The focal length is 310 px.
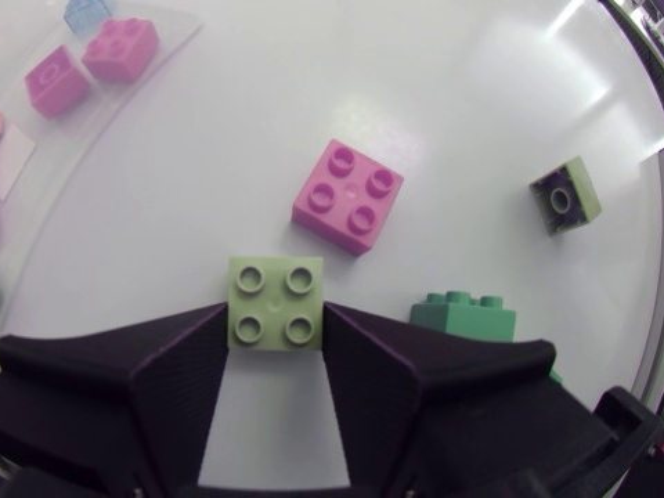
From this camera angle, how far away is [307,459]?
110 mm

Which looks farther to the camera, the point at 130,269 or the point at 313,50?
the point at 313,50

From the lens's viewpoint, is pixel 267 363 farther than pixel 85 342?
Yes

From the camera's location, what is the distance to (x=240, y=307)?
0.310ft

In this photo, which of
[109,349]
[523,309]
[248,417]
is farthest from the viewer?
[523,309]

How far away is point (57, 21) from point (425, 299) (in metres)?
0.32

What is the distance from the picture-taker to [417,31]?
157mm

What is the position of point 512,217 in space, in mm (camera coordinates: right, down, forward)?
(94, -14, 142)

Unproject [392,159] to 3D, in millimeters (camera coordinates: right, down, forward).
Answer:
(28, -40, 137)

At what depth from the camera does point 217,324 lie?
0.269ft

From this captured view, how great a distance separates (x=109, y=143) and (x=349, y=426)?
0.509 ft

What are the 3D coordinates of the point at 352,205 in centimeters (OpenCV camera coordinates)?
(0.7, -1.5, 11.0)

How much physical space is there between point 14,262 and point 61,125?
8.1 centimetres

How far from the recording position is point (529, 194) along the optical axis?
0.483 ft

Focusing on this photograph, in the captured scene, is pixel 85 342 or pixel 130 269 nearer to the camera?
pixel 85 342

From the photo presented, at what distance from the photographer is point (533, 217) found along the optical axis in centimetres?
14.5

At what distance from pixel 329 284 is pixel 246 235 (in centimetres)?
3.8

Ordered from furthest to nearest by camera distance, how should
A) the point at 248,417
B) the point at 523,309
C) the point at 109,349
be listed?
the point at 523,309
the point at 248,417
the point at 109,349

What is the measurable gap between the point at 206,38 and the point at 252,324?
0.15 meters

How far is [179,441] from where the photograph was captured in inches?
1.98

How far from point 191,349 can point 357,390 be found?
3.9 centimetres

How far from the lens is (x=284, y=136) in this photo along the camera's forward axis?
13.1 centimetres

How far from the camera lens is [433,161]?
0.459 ft
